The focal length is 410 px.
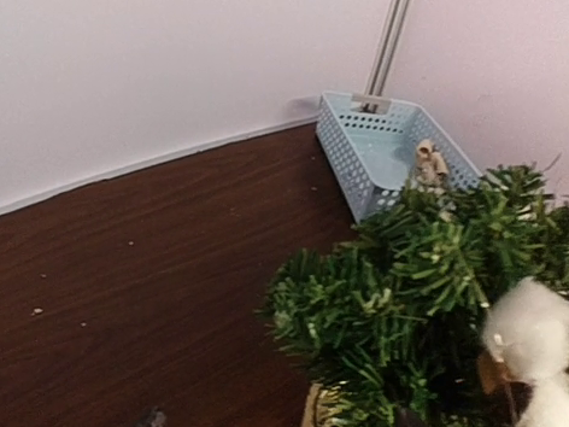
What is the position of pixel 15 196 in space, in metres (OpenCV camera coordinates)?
(-0.373, -0.026, 0.478)

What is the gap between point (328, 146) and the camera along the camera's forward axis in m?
0.667

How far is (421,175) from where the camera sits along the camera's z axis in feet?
2.257

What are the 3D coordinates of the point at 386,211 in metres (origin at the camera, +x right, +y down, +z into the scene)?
(0.055, -0.001, 0.214)

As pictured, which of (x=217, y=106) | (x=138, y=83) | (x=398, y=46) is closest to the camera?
(x=138, y=83)

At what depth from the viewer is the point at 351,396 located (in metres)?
0.165

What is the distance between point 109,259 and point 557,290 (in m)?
0.426

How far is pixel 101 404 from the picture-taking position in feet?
0.998

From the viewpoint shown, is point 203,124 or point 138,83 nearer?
point 138,83

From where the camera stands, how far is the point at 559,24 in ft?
1.838

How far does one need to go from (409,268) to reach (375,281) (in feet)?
0.084

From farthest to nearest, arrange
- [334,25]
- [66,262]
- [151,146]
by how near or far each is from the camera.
[334,25] → [151,146] → [66,262]

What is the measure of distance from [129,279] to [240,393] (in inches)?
6.90

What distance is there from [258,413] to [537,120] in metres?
0.696

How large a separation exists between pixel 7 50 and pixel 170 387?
0.414 meters

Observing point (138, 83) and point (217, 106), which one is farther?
point (217, 106)

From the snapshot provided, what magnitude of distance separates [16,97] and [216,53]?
301 mm

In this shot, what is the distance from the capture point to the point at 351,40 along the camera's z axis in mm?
764

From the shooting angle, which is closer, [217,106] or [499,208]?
[499,208]

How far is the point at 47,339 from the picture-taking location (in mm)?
337

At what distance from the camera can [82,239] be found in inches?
17.52

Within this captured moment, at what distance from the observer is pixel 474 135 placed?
76.8 centimetres

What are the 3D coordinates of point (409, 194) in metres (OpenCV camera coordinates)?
(0.067, -0.010, 0.210)
